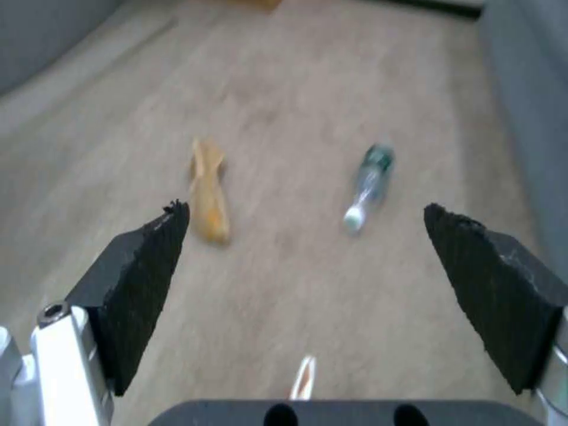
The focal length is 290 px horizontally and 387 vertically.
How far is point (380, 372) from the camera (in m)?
0.403
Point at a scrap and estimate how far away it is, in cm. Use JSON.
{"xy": [209, 202], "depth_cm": 51.1}
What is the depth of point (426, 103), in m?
0.824
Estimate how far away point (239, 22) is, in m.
1.078
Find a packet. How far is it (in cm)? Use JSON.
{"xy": [303, 379], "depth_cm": 30.3}
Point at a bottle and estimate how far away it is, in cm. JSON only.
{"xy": [368, 186], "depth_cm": 54.3}
